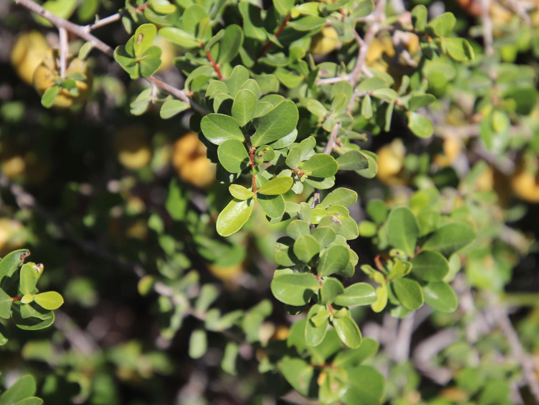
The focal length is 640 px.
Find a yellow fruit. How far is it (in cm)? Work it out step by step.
Position in the image: (53, 72)
Endpoints: (35, 68), (90, 91)
Span in the image = sqrt((90 - 35)**2 + (91 - 68)**2) = 60 px
Actual span ~ 3.4 cm
Depth = focal length * actual span / span in the image = 640 * 3.4 / 60 = 36.3 cm
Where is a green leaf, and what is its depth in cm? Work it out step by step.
Position in the image: (450, 239)
Endpoints: (423, 247), (474, 231)
Span in the image = sqrt((474 - 423)**2 + (247 - 231)**2) = 53 px
Actual span ~ 2.8 cm
Depth = focal length * actual span / span in the image = 640 * 2.8 / 53 = 33.8 cm
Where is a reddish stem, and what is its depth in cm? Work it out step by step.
Position in the image: (275, 35)
Endpoints: (257, 59), (290, 13)
Span in the image = sqrt((290 - 257)**2 + (59 - 13)**2) = 57 px
Actual span ~ 3.0 cm
Depth = focal length * actual span / span in the image = 640 * 3.0 / 57 = 33.7 cm
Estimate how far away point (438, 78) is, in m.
0.36
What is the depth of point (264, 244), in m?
0.49
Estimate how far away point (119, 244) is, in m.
0.43
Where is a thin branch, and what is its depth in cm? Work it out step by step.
Position in the image: (63, 51)
Endpoints: (63, 28), (63, 78)
Span in the image = 78 - 28 = 50 px
Actual span ~ 2.6 cm
Depth = focal length * actual span / span in the image = 640 * 2.6 / 50 = 33.3 cm
